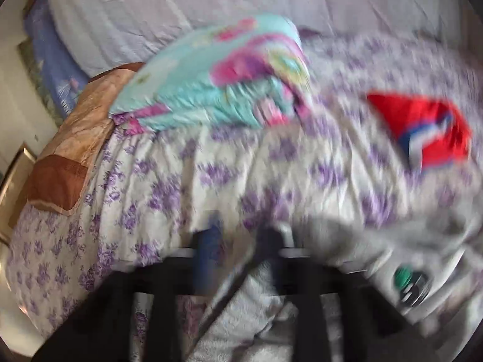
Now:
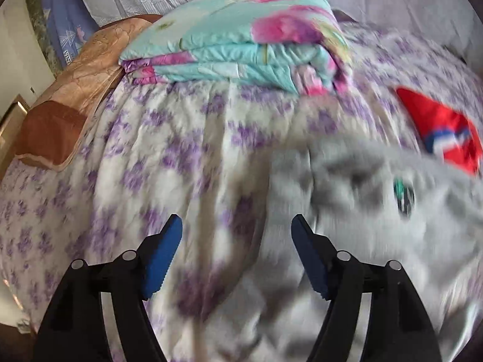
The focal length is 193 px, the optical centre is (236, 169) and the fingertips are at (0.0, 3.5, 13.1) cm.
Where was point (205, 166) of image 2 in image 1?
[182, 204]
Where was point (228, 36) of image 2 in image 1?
[191, 85]
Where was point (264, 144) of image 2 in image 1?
[230, 179]
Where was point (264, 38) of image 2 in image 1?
[221, 82]
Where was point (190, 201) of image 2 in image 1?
[172, 235]
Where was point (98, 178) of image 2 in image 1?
[101, 220]
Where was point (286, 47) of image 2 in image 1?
[243, 85]
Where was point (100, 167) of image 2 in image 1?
[102, 211]
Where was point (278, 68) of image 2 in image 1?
[240, 106]
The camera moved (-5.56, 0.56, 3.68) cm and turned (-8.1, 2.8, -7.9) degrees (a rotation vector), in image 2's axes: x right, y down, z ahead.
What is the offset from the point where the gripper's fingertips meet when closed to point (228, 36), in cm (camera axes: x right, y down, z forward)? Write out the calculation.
Same point in image 1: (191, 85)
Lens distortion: large, but it mostly cancels out here
Without the rotation = (191, 85) rotated by (8.1, -2.8, 7.9) degrees = (192, 42)
Parallax in x = 192 − 228 = -36 px
Pixels from centre = 192 − 236 = -44 px
Depth = (focal length × move right − pixels from centre × move ahead) / parallax = (193 × (-5.56) − (-44) × 3.68) / (-36) = (-1073.08 − (-161.92)) / (-36) = -911.16 / (-36) = 25.3 cm
Right of the camera ≈ -1.2 cm
Down from the camera ≈ -21.3 cm
From the fingertips = (right, down, depth) − fingertips = (-1.2, -21.3, 25.3) − (0.0, 3.5, 13.1) = (-1.2, -24.8, 12.2) cm
Would the fingertips close on that exact spot? no
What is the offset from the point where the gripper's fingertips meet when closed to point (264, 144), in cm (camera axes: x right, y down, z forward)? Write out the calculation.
Same point in image 1: (230, 179)
Lens distortion: small
Without the rotation = (230, 179) rotated by (8.1, -2.8, 7.9) degrees = (221, 150)
Parallax in x = 221 − 264 = -43 px
Pixels from centre = 221 − 236 = -15 px
Depth = (focal length × move right − pixels from centre × move ahead) / parallax = (193 × (-5.56) − (-15) × 3.68) / (-43) = (-1073.08 − (-55.2)) / (-43) = -1017.88 / (-43) = 23.7 cm
Right of the camera ≈ 3.5 cm
Down from the camera ≈ -3.2 cm
From the fingertips = (right, down, depth) − fingertips = (3.5, -3.2, 23.7) − (0.0, 3.5, 13.1) = (3.5, -6.7, 10.6) cm
Would the fingertips close on that exact spot? no
